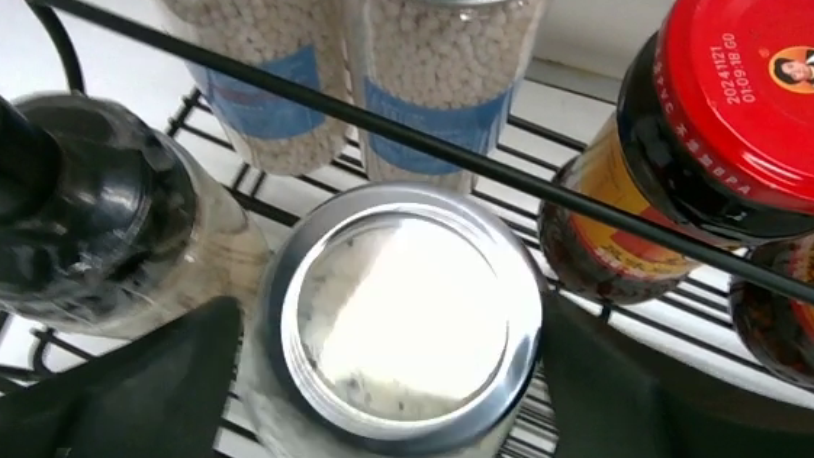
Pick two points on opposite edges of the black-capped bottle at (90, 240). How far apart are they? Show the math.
Actual span: about 6.1 cm
Edge pixels: (74, 332), (115, 102)
Span in the image = sqrt((115 - 74)^2 + (332 - 102)^2) = 234 px
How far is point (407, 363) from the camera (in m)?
0.13
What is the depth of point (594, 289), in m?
0.23
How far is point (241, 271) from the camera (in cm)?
20.8
